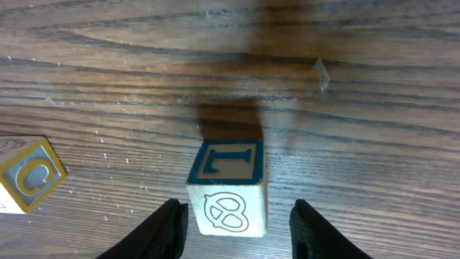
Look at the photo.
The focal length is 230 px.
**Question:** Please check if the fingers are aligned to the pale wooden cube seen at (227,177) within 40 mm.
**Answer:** Yes.

